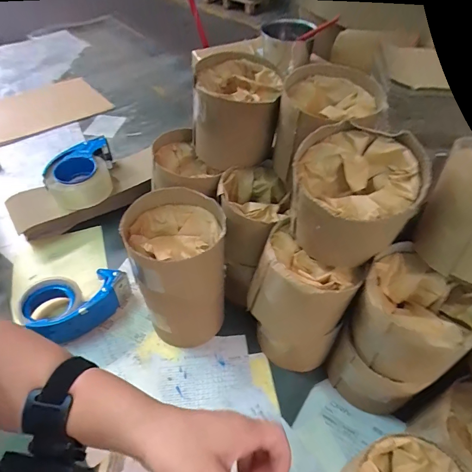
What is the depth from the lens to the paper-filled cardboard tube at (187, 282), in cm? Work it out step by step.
Edges: (159, 189), (208, 341)
Real size parallel to the image plane ≈ 22.7 cm
Size in the image = √((208 − 159)² + (341 − 189)²) = 160 px
Focal length ≈ 350 px
Distance from the camera = focal length × real size ÷ size in the image = 350 × 22.7 ÷ 160 = 49.7 cm
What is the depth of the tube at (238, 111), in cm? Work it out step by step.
Edges: (223, 51), (222, 172)
Real size parallel to the image plane ≈ 17.2 cm
Size in the image = √((223 − 222)² + (172 − 51)²) = 121 px
Distance from the camera = focal length × real size ÷ size in the image = 350 × 17.2 ÷ 121 = 49.8 cm
